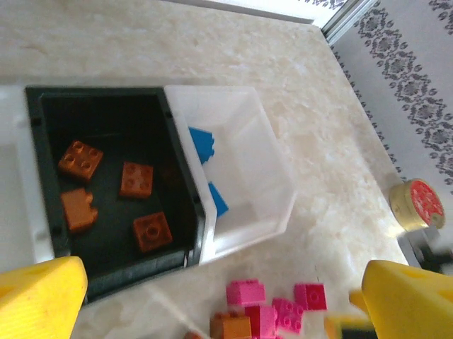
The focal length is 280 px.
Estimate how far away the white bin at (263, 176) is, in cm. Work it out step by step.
Actual span ≈ 18.6 cm
Edge pixels: (219, 86), (251, 245)
Span in pixels = √((251 − 219)² + (245 − 86)²) = 162 px
Distance from the camera = focal length × actual span ÷ span in pixels = 280 × 18.6 ÷ 162 = 32.1 cm
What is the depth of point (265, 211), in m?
0.355
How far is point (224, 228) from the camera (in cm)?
34.0
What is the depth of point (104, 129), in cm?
30.5
